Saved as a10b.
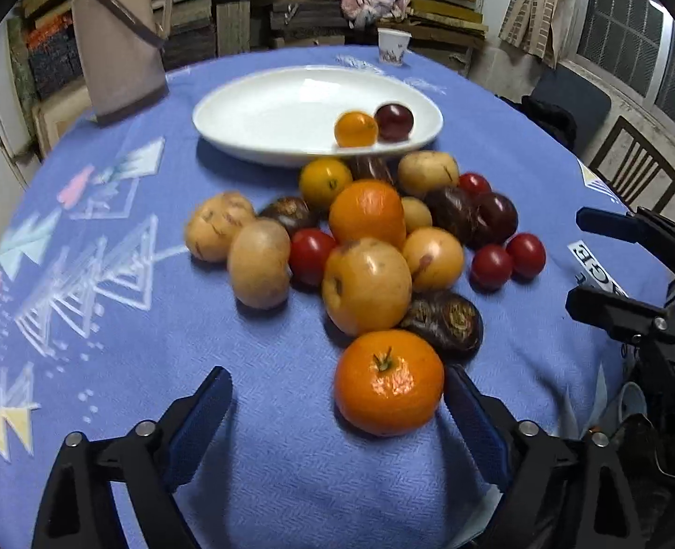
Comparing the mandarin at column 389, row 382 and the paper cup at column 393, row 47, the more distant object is the paper cup.
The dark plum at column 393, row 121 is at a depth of 23.1cm.
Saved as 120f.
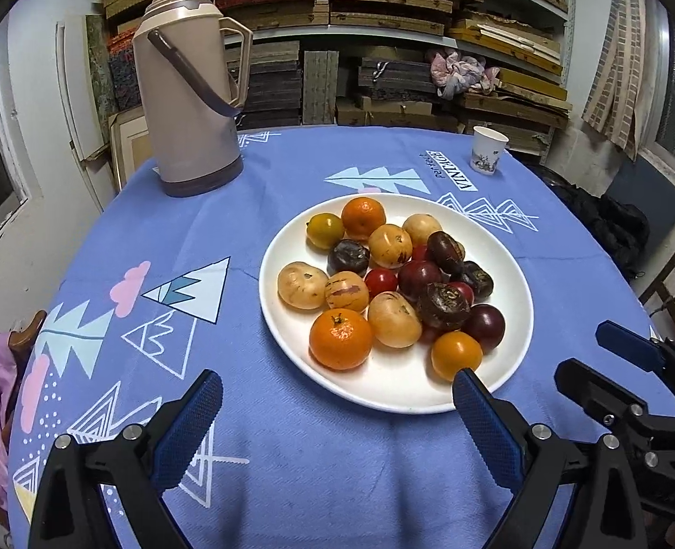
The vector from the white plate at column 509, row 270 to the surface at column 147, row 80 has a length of 54.1cm.
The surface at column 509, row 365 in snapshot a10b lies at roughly 13.4cm from the camera.
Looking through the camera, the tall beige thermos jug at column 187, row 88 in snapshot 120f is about 30.3cm away.
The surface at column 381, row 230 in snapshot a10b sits 14.3cm from the camera.
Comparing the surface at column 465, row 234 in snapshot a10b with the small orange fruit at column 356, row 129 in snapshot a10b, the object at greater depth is the small orange fruit at column 356, row 129 in snapshot a10b.
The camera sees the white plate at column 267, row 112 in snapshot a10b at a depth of 29.1cm.
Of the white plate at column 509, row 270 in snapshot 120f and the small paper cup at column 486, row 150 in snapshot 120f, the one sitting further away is the small paper cup.
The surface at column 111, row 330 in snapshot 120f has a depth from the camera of 23.6cm.
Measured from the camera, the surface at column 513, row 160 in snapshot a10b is 27.7cm away.
